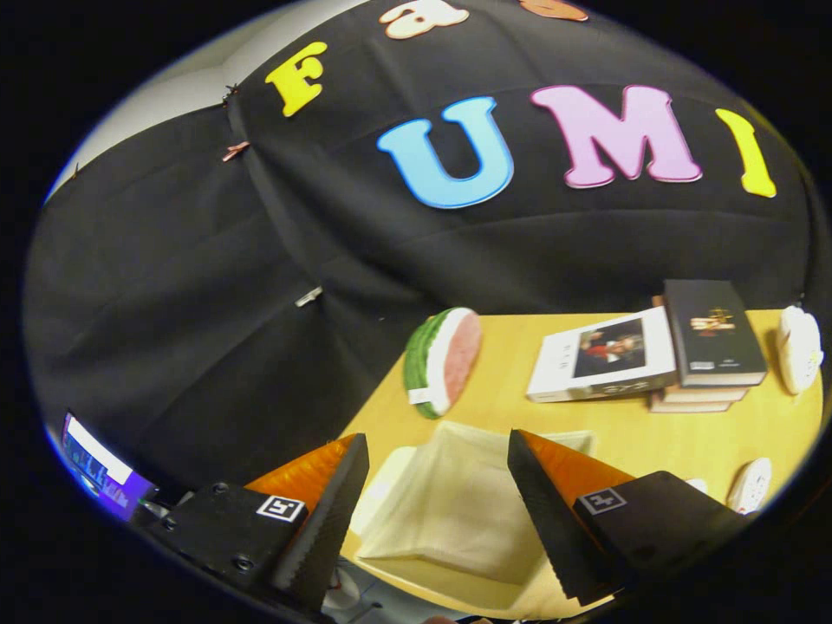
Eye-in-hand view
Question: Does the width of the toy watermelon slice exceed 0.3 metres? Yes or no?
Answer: no

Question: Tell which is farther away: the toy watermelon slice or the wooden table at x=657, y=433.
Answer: the toy watermelon slice

